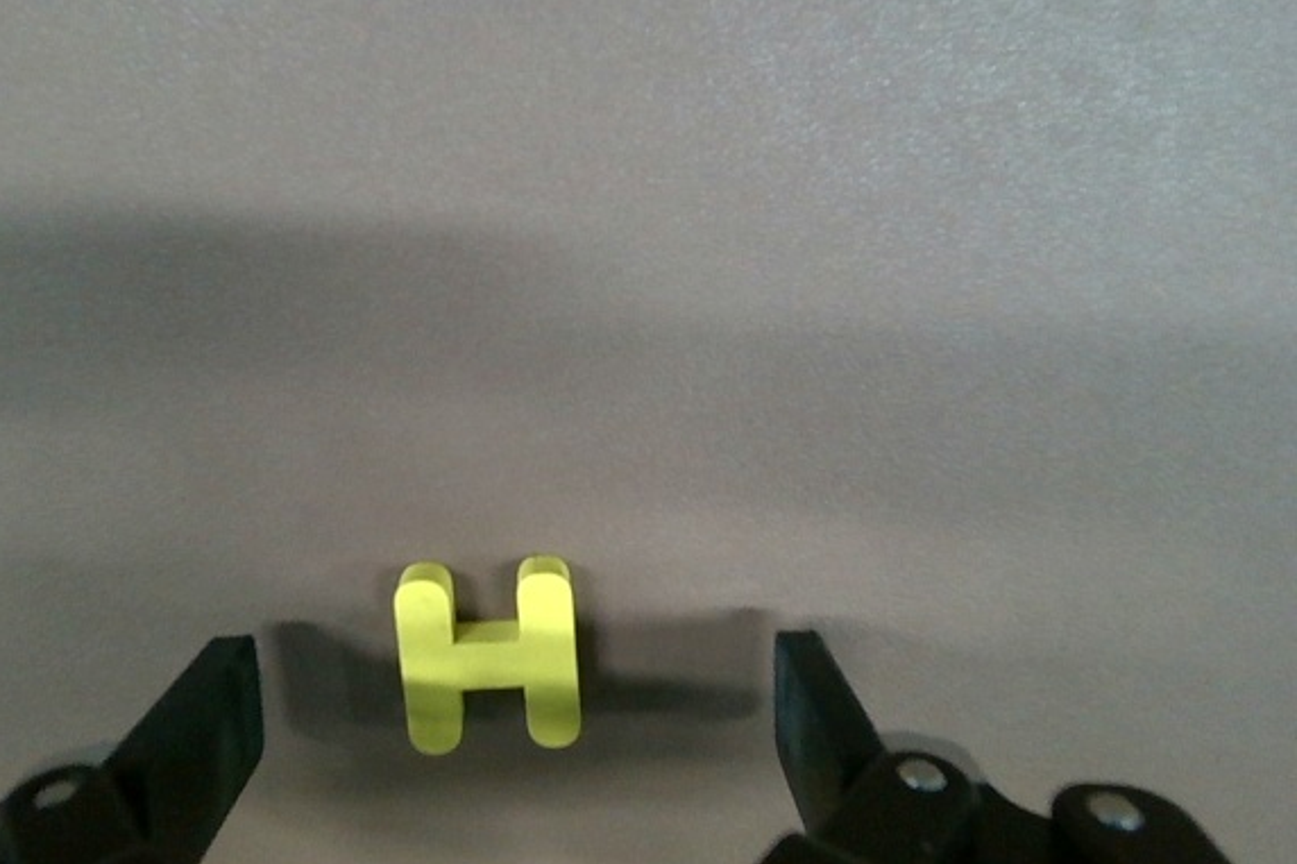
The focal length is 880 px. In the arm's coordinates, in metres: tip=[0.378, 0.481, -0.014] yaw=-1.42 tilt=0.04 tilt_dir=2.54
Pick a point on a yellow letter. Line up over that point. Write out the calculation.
Yellow letter: at (529, 651)
Spot straight below the gripper: (518, 645)
Offset right in the picture ≈ 0.003 m
Offset up in the picture ≈ 0.009 m
Picture right, in the arm's axes = (cos(yaw), sin(yaw)) = (cos(-1.42), sin(-1.42)) = (0.150, -0.989)
Picture up, in the arm's axes = (-sin(yaw), cos(yaw)) = (0.989, 0.150)
Move = offset right × picture right + offset up × picture up = 0.003 × (0.150, -0.989) + 0.009 × (0.989, 0.150) = (0.009, -0.002) m
New position = tip + move = (0.378, 0.481) + (0.009, -0.002) = (0.387, 0.479) m
Length of the move = √(0.009² + (-0.002)²) = 0.009 m
Lined up before moving (within 0.02 m)? 0.009 < 0.02, so yes
